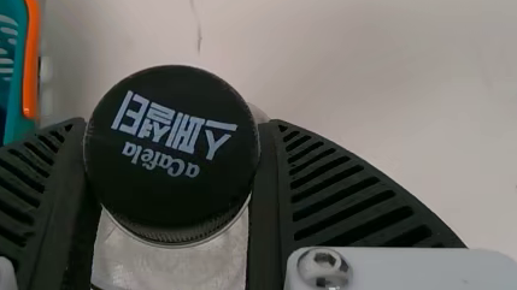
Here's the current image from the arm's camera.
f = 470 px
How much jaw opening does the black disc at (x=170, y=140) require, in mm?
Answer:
Something like 38 mm.
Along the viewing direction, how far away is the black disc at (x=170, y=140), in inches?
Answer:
The black disc at (x=170, y=140) sits about 4.1 in away.
